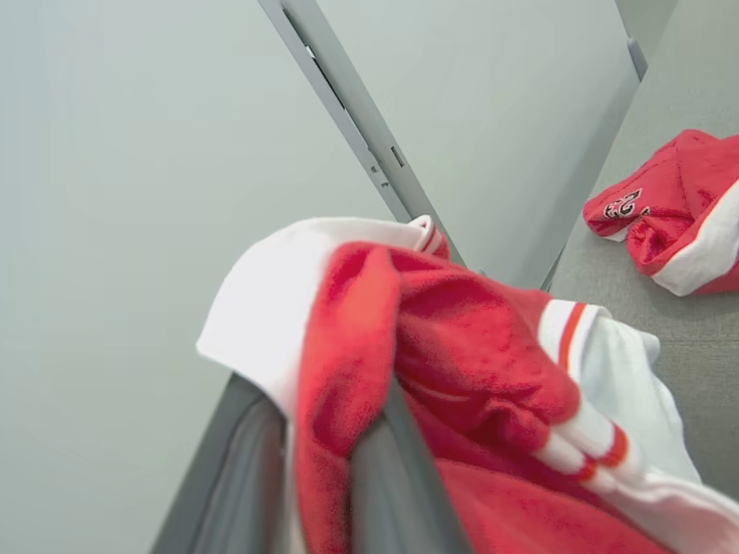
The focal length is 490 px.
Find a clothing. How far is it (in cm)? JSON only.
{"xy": [723, 211], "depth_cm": 36.2}
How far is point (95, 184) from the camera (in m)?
0.480
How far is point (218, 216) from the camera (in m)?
0.563
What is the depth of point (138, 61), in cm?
51.2
